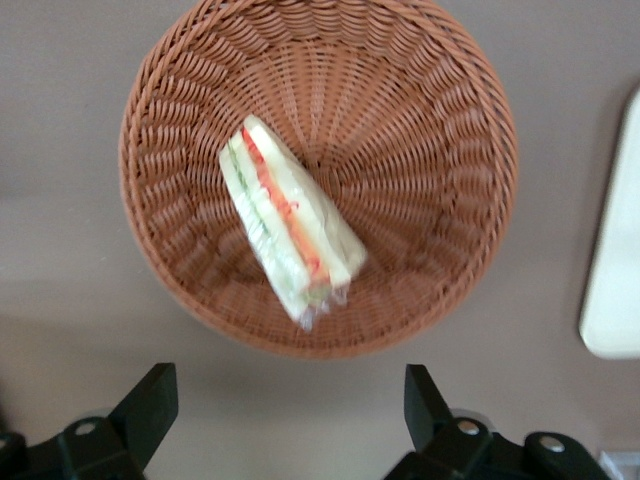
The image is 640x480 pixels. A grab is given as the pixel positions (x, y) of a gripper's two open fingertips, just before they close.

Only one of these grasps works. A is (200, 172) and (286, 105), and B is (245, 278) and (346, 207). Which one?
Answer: B

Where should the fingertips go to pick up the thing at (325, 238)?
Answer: [[248, 271], [342, 213]]

